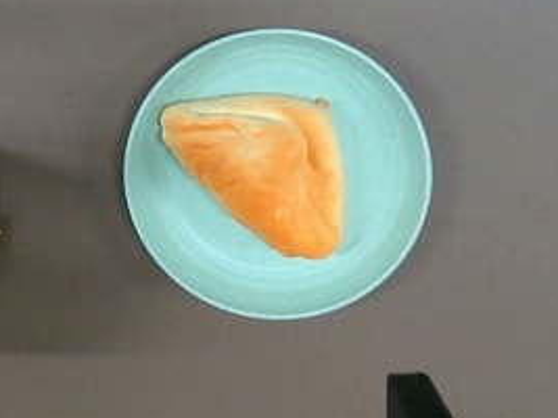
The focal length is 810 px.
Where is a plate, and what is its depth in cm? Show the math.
Pixel: (210, 253)
Endpoints: (124, 174), (431, 174)
Size in pixels = 431 - 124 = 307 px
Physical size ~ 20.4 cm
Distance from the camera = focal length * physical size / size in pixels = 810 * 20.4 / 307 = 53.8 cm
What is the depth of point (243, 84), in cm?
53.7
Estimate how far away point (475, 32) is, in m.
0.52
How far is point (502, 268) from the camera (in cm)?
55.6
